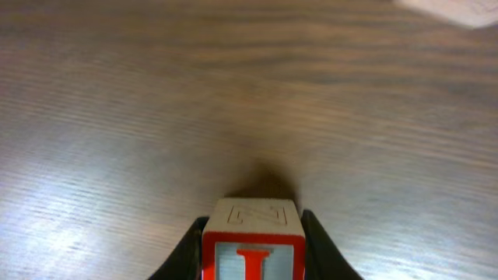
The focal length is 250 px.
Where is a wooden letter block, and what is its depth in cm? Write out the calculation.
Position in the image: (253, 234)
Edge pixels: (202, 239), (304, 239)
Span in the image = 304 - 202 = 102 px
True span: about 3.1 cm
Depth = focal length * true span / span in the image = 250 * 3.1 / 102 = 7.6 cm
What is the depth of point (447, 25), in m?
0.089
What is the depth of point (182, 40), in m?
0.097
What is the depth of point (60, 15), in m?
0.099
